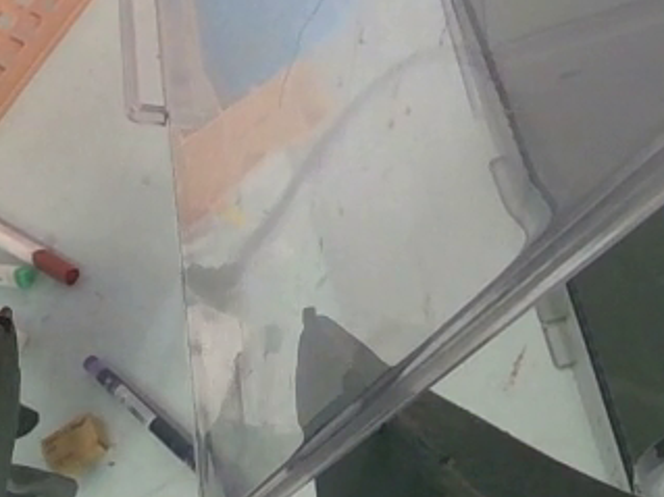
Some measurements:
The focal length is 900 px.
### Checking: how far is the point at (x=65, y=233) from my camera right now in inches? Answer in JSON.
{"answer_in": 21}

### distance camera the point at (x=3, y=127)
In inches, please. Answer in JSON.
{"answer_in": 23}

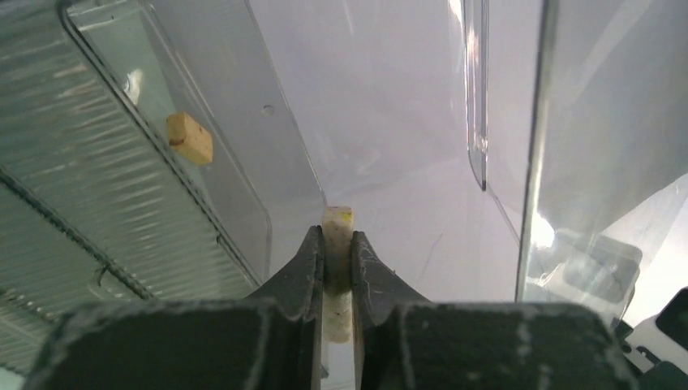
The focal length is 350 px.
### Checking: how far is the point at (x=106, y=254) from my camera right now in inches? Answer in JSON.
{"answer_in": 5}

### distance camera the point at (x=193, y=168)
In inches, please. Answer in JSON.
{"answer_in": 9}

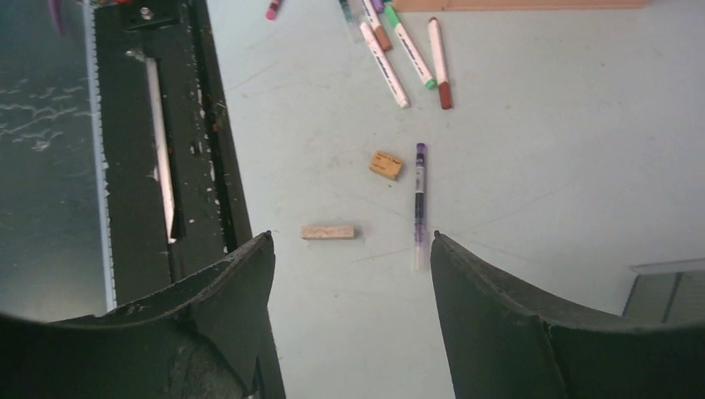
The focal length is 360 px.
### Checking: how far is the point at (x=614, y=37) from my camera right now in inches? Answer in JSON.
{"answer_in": 17}

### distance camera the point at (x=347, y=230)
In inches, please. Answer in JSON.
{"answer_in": 14}

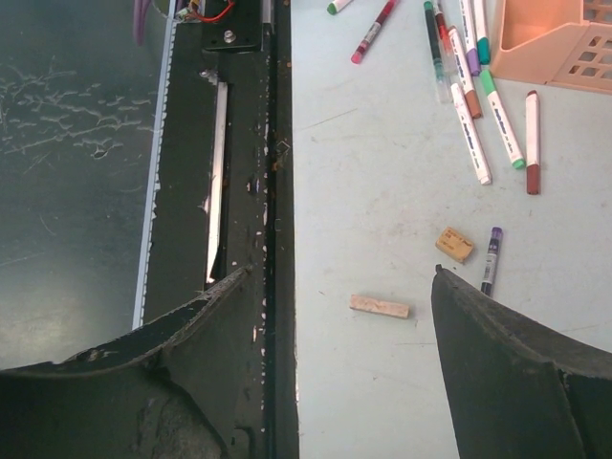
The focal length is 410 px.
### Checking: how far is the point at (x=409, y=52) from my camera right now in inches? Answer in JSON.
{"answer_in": 19}

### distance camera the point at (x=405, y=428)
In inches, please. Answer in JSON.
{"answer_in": 14}

